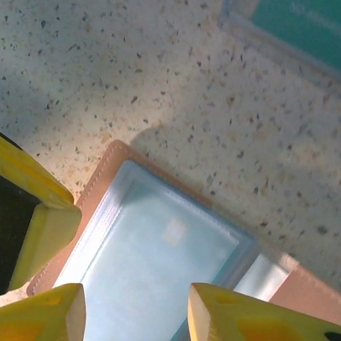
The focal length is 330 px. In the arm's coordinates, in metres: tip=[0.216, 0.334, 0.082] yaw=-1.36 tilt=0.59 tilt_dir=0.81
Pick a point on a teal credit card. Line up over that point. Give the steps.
Teal credit card: pixel (340, 20)
Where the gripper would land: (180, 258)
Offset right in the image ≈ 0.061 m
Offset up in the image ≈ 0.091 m
Image right, in the arm's axes = (cos(yaw), sin(yaw)) = (cos(-1.36), sin(-1.36)) = (0.209, -0.978)
Image up, in the arm's axes = (-sin(yaw), cos(yaw)) = (0.978, 0.209)
Move = offset right × image right + offset up × image up = 0.061 × (0.209, -0.978) + 0.091 × (0.978, 0.209) = (0.102, -0.041) m
New position = tip + move = (0.216, 0.334) + (0.102, -0.041) = (0.318, 0.293) m
Length of the move = √(0.102² + (-0.041)²) = 0.110 m
Lined up already (within 0.02 m)? 0.110 ≥ 0.02, so no
